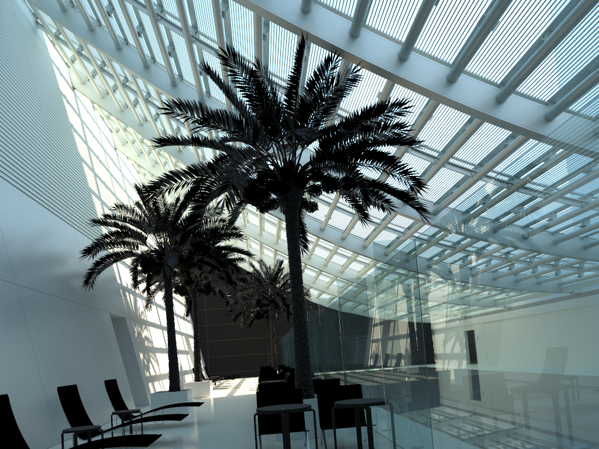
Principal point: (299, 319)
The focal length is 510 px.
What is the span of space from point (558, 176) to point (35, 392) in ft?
31.4

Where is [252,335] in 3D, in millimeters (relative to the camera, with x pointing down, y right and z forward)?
(1231, -3591, 39379)

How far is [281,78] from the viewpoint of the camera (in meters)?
12.2

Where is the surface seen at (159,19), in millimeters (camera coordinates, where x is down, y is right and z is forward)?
(-7121, -3320, 12084)

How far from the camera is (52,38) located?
17930mm

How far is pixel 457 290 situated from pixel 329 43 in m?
6.39

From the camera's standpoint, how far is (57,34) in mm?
18019

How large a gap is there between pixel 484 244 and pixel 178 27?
36.2 feet

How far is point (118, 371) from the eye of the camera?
15507 millimetres

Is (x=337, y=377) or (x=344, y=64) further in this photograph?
(x=337, y=377)

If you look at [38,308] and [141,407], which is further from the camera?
[141,407]

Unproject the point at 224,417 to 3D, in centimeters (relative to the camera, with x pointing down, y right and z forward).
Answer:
(243, -185, 1268)

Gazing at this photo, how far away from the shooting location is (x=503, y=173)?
12.3ft

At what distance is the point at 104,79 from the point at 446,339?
18.3 m

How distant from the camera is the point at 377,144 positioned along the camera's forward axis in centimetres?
817

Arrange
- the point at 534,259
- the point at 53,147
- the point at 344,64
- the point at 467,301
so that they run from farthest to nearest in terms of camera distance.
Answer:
the point at 53,147 > the point at 344,64 > the point at 467,301 > the point at 534,259

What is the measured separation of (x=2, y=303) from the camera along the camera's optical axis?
9.39m

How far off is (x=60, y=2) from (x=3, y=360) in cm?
1142

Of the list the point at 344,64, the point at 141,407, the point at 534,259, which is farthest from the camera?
the point at 141,407

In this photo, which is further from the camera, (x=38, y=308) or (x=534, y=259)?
(x=38, y=308)

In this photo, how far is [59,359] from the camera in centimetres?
1126

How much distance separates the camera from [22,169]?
40.7ft

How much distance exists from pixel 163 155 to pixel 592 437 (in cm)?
2417
